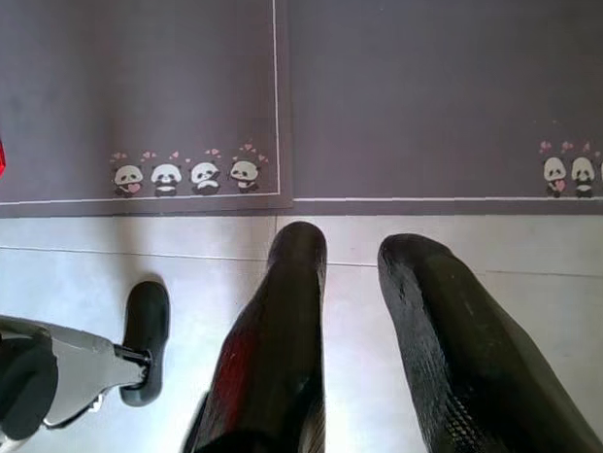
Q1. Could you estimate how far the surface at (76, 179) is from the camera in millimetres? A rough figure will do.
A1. 644 mm

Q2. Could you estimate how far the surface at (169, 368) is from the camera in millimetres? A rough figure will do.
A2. 635 mm

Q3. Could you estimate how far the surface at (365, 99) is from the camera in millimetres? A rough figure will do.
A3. 649 mm

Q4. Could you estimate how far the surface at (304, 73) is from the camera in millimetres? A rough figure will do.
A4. 648 mm

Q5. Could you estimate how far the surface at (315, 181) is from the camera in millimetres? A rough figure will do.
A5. 642 mm

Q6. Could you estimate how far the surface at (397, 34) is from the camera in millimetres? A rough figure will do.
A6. 656 mm

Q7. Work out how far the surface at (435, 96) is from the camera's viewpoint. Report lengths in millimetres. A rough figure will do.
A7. 652 mm

